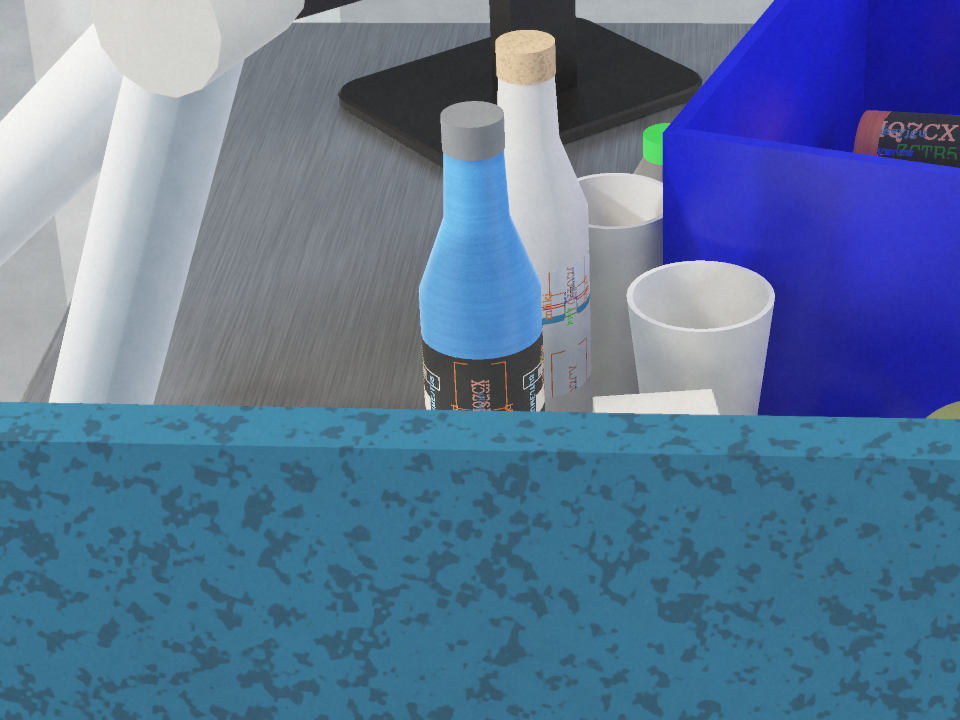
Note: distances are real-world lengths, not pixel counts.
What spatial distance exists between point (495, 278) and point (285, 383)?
26.2 cm

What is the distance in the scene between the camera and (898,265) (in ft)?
4.07

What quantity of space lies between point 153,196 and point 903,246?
465mm

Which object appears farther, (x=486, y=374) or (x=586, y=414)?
(x=486, y=374)

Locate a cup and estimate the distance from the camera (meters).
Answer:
[702,351], 1.215 meters

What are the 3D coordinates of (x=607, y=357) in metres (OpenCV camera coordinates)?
(0.070, -0.001, 1.337)

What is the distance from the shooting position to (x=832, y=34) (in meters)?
1.51

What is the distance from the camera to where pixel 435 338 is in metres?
1.18

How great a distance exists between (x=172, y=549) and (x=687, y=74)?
1105 mm

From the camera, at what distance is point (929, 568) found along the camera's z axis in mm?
644

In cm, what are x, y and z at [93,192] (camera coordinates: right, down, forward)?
(-41.1, -17.8, 257.7)

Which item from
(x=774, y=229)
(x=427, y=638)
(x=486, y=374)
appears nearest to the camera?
(x=427, y=638)

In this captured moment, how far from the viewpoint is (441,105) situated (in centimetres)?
168.6

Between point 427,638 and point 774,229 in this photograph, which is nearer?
point 427,638

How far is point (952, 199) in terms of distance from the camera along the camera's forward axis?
3.970 ft

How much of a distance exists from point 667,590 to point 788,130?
834 millimetres

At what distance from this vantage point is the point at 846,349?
127.7 centimetres

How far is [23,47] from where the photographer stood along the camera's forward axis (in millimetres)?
3661
